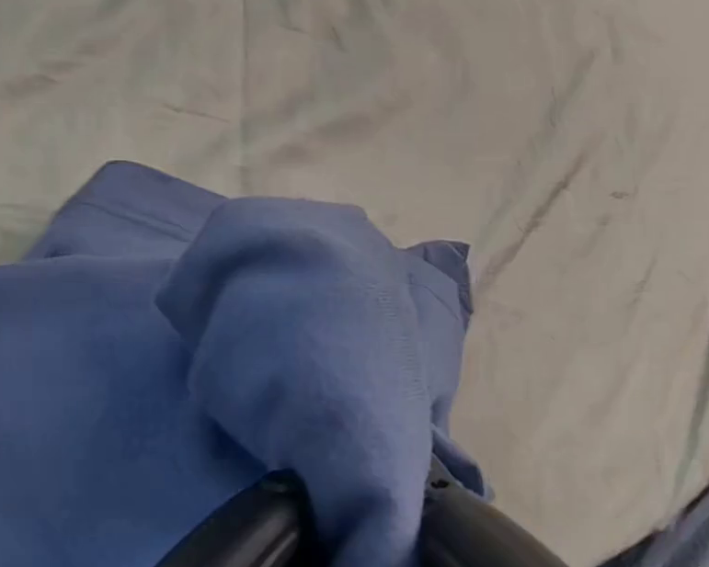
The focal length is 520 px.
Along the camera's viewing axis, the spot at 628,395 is 0.287 meters out.
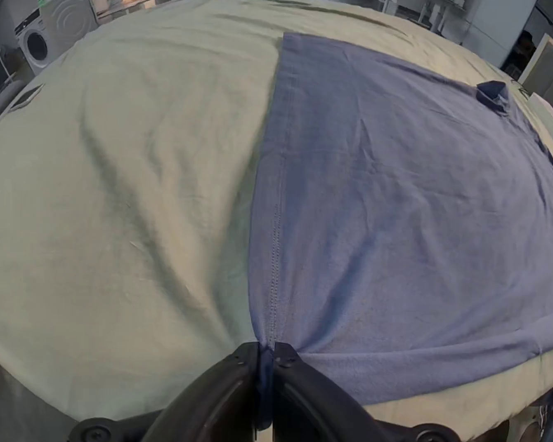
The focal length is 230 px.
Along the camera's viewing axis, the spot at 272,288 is 0.145 meters out.
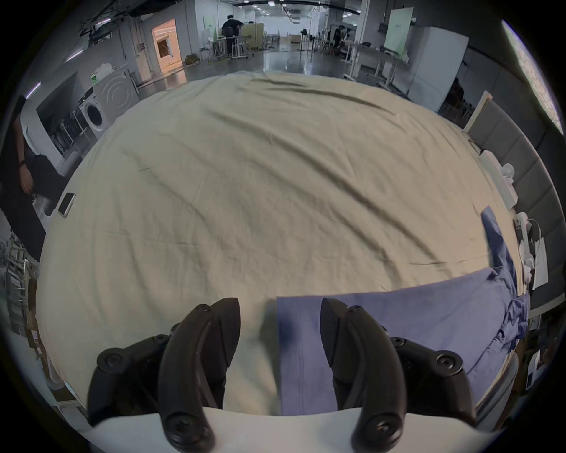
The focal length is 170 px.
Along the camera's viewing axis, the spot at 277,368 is 0.111 meters out.
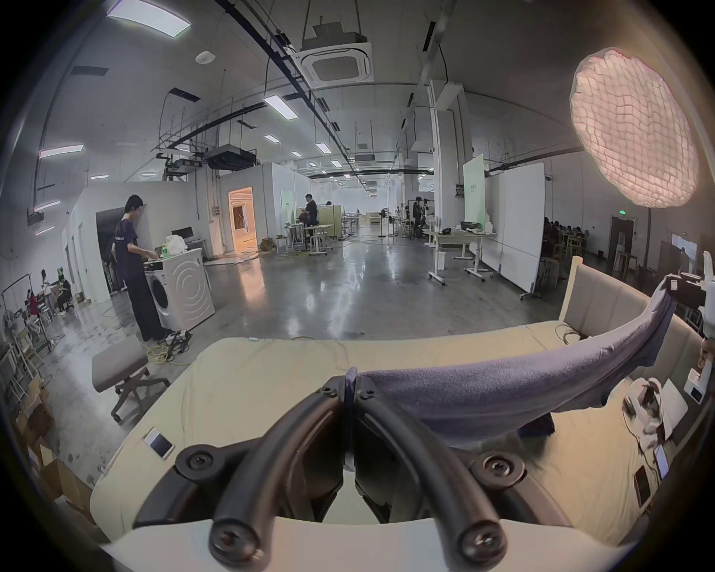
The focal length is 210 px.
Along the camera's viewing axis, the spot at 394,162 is 6.519 meters out.
